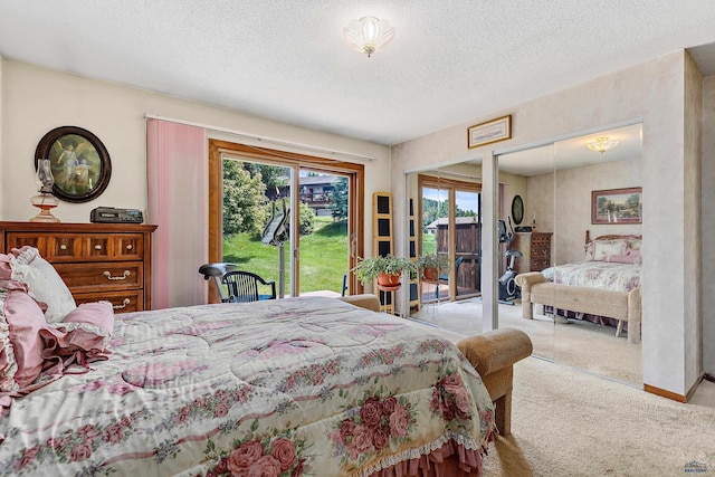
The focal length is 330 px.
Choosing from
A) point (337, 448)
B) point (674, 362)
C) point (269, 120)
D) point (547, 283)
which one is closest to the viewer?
point (337, 448)

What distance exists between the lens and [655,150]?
254cm

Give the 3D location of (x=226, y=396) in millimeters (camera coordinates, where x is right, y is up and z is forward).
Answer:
(-406, -487, 1008)

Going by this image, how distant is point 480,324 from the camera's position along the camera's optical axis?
392 centimetres

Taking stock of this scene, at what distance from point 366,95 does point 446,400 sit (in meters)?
2.82

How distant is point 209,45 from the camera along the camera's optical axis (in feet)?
7.82

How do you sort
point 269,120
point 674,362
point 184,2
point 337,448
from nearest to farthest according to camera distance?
point 337,448 < point 184,2 < point 674,362 < point 269,120

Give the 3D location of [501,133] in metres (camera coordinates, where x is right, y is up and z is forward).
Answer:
(1.60, 1.17, 3.63)

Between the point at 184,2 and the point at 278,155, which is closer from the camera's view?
the point at 184,2

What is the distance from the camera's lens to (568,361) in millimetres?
3084

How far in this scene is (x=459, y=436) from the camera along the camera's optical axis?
142cm

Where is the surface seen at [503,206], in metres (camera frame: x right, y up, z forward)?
(1.68, 0.37, 3.75)

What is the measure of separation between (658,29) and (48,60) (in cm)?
455

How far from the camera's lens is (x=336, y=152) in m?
4.54

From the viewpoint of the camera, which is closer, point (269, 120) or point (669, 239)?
point (669, 239)

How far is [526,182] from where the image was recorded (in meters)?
3.52

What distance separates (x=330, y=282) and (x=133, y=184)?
104 inches

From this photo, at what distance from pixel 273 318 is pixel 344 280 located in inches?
120

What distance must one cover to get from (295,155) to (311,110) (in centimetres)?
75

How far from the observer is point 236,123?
12.1 ft

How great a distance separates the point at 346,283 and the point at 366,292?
35 cm

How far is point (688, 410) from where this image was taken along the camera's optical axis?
2281 mm

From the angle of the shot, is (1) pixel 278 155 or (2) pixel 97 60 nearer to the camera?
(2) pixel 97 60
